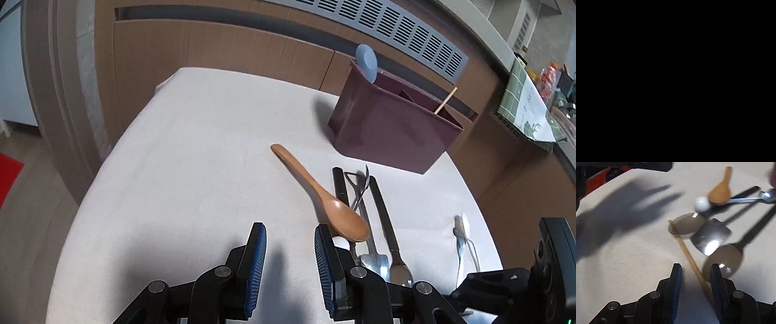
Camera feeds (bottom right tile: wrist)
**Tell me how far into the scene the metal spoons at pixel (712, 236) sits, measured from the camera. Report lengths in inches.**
6.3 inches

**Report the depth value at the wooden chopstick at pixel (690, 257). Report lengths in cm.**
15.1 centimetres

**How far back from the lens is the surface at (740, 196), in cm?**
18.9 centimetres

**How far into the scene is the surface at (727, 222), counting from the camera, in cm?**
16.8 centimetres

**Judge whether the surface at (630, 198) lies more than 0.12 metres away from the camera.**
yep

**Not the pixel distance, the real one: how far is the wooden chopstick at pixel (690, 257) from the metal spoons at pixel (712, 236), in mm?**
36 millimetres

